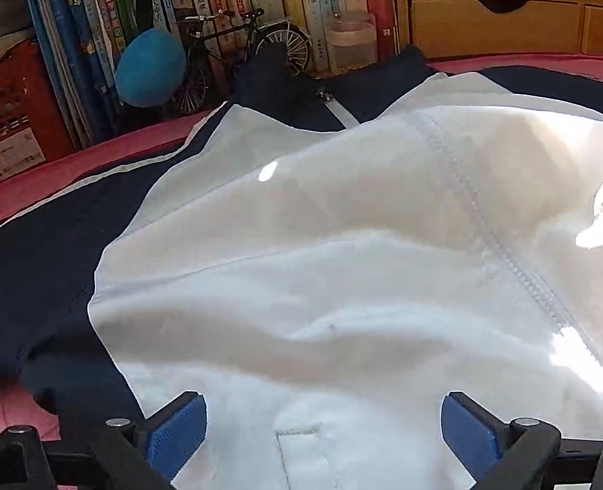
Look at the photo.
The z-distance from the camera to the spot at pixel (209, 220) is 240mm.
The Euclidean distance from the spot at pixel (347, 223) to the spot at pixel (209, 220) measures 74mm.
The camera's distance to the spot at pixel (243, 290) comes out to 194mm.
